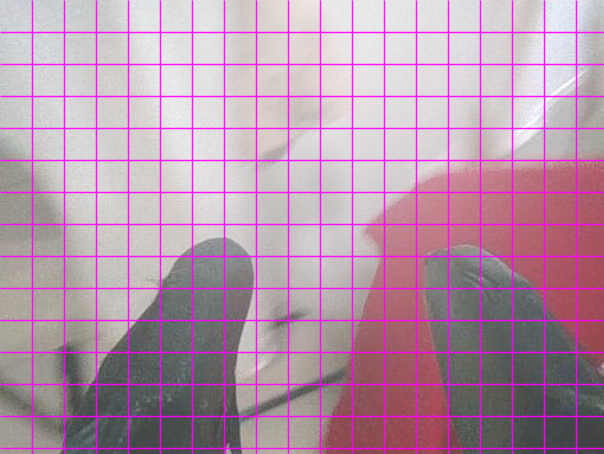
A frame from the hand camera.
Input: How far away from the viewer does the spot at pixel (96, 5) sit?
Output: 0.297 metres
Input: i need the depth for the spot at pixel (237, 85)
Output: 0.322 metres
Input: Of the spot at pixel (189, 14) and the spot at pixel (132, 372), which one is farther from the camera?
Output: the spot at pixel (189, 14)
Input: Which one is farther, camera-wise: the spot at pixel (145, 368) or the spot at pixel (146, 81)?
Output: the spot at pixel (146, 81)
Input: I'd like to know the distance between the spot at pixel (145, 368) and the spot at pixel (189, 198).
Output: 0.346 metres
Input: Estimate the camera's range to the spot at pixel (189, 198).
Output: 0.400 metres
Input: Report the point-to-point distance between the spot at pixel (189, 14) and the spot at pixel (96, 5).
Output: 0.063 metres
